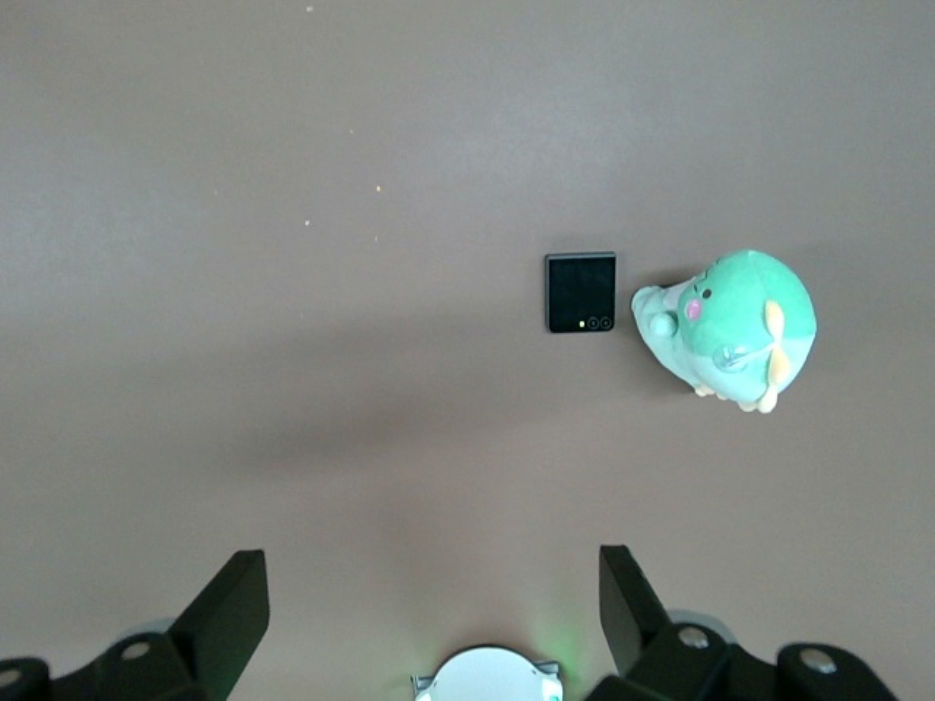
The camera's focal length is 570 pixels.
<question>Left of the end effector or right of it, where's the plush toy?</question>
<answer>right</answer>
<question>How far does the plush toy lie from the point of view of this shot? Measure in cm. Leave out the unit.</question>
<answer>43.5</answer>
